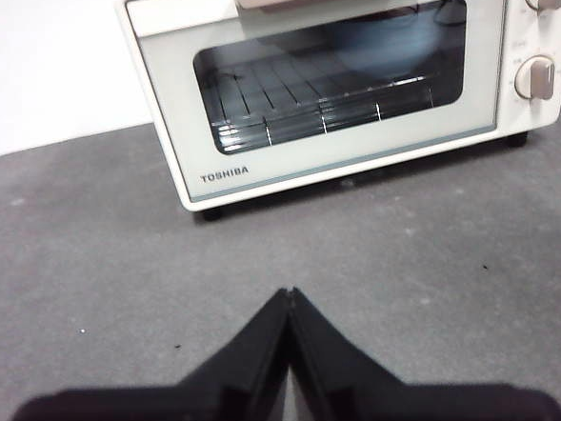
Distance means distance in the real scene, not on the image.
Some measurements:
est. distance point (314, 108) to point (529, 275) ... 20.3 centimetres
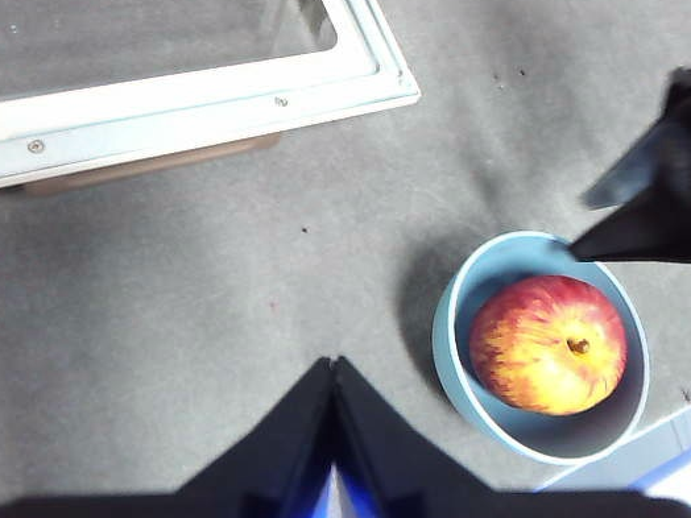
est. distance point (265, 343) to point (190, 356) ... 3.9 centimetres
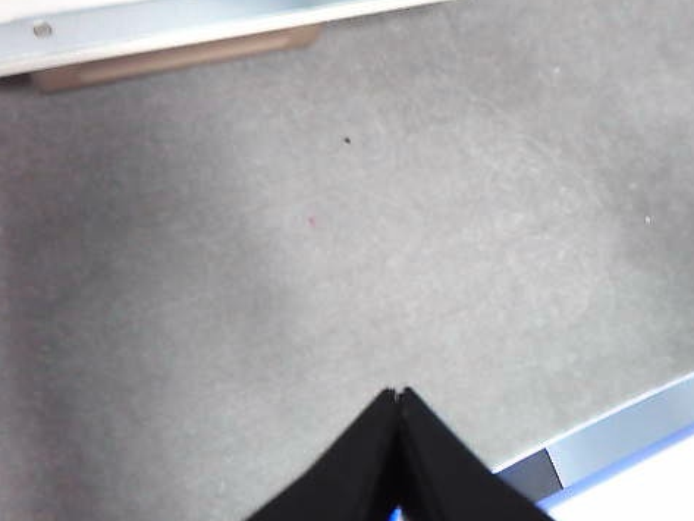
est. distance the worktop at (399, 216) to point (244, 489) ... 15.1 centimetres
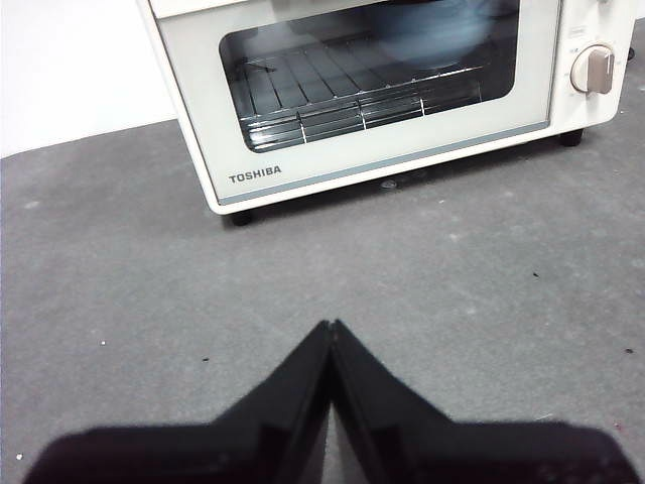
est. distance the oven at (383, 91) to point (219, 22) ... 12.7 centimetres
